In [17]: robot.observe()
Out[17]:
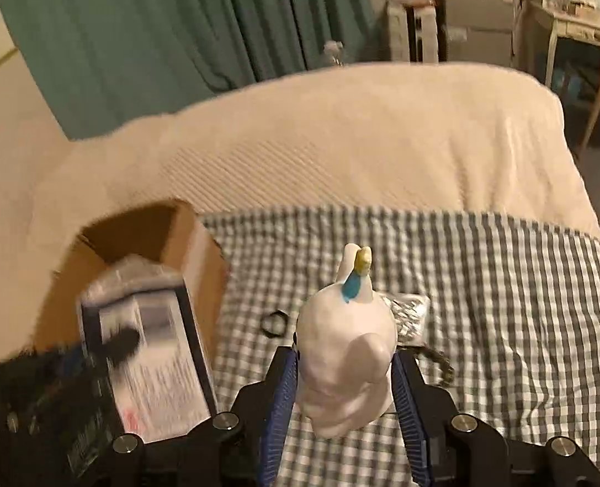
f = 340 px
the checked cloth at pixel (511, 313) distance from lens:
0.336 m.
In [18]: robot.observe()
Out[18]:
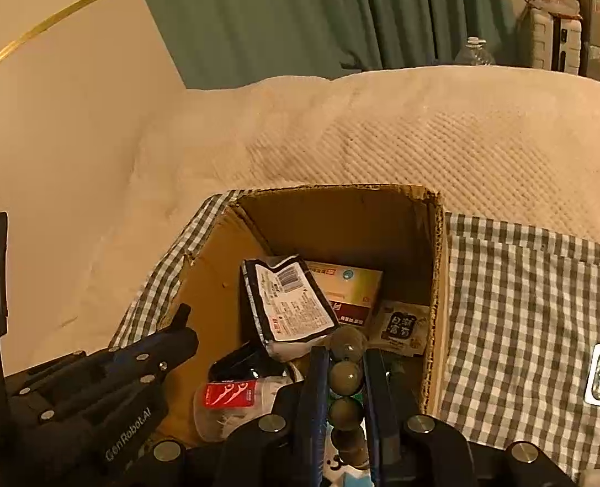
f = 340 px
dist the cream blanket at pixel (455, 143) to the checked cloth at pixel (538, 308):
0.263 m.
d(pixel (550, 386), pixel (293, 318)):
0.283 m.
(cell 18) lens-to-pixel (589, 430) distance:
0.205 m.
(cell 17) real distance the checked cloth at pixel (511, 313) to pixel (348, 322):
0.318 m.
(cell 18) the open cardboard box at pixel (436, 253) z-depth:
0.237 m.
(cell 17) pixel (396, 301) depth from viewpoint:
0.396 m.
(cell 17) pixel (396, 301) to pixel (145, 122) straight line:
0.816 m.
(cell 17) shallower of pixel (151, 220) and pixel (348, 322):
Pixel (348, 322).
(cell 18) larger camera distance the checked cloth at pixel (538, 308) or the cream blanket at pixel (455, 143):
The cream blanket.
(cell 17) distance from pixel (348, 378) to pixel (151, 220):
0.399 m.
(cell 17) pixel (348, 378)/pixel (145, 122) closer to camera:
Pixel (348, 378).
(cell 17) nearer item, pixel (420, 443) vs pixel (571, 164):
Pixel (420, 443).
